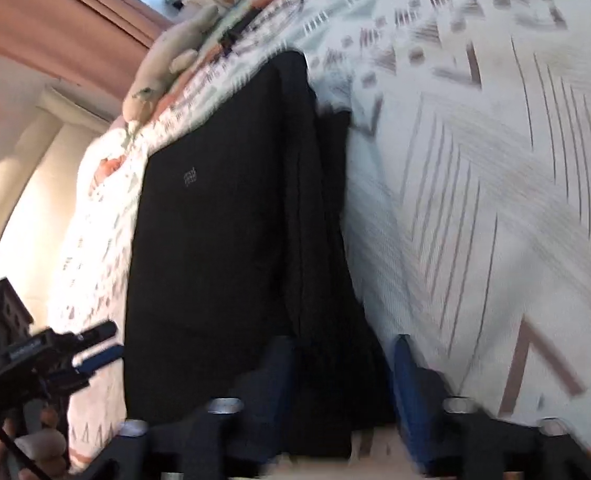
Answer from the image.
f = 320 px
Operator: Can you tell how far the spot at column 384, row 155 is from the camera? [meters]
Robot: 0.200
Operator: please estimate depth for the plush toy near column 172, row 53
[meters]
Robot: 1.105
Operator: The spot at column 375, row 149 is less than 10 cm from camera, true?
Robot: no
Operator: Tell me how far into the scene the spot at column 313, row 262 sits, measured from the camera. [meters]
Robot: 0.163
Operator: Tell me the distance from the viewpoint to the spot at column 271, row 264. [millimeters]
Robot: 181
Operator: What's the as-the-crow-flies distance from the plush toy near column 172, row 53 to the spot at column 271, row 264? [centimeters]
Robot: 131.7
